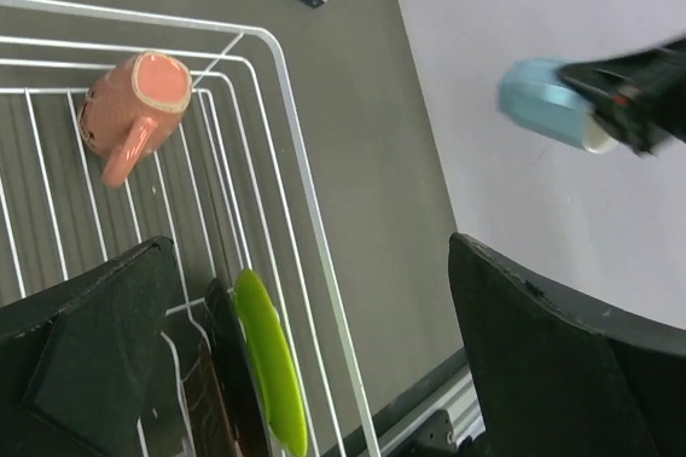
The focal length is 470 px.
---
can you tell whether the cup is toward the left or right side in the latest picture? left
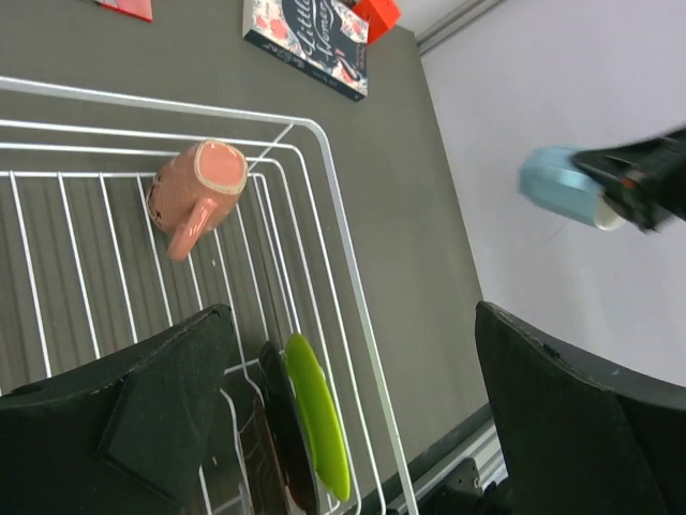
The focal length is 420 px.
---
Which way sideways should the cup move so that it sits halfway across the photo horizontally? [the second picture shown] right
